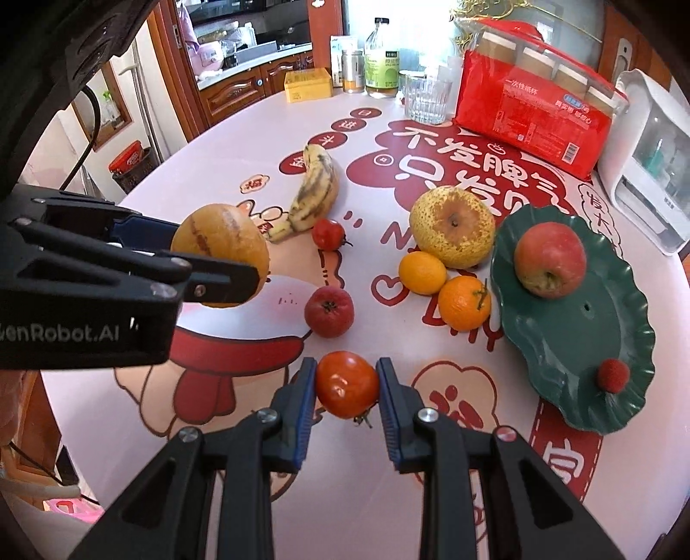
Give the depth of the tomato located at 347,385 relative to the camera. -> The tomato located at 347,385 sits about 0.097 metres away.
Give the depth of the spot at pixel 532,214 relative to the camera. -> The spot at pixel 532,214 sits about 0.215 metres away.
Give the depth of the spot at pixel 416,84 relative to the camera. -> The spot at pixel 416,84 sits about 0.383 metres away.
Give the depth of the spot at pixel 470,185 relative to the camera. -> The spot at pixel 470,185 sits about 0.273 metres away.
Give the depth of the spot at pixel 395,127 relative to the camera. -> The spot at pixel 395,127 sits about 0.355 metres away.
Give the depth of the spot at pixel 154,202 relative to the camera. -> The spot at pixel 154,202 sits about 0.299 metres away.
